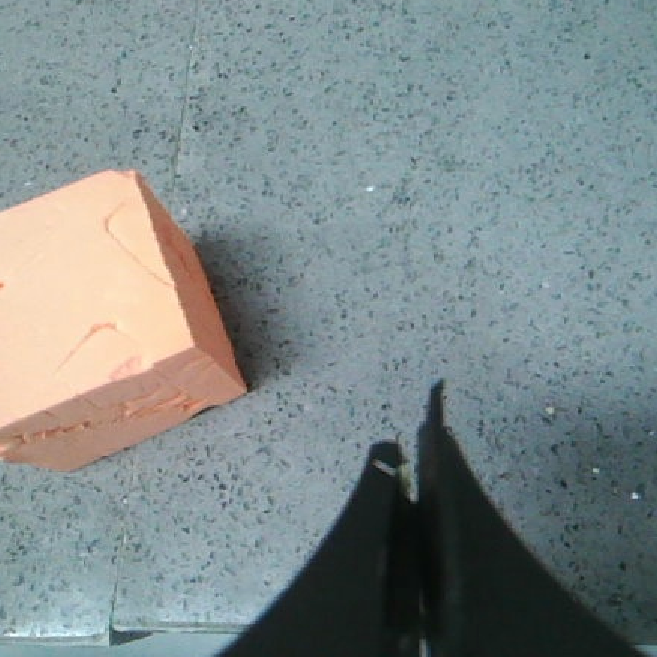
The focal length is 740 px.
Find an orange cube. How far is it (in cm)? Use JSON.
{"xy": [69, 318], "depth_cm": 19.5}
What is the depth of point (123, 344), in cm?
19.2
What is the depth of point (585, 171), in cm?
27.1
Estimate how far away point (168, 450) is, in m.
0.242
